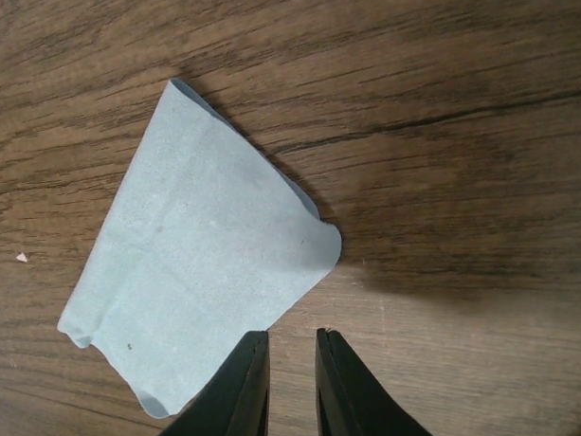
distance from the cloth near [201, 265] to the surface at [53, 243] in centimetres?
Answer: 8.3 cm
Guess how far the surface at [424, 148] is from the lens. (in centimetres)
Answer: 9.1 cm
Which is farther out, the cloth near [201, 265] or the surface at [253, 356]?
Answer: the cloth near [201, 265]
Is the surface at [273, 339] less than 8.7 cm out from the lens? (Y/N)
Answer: N
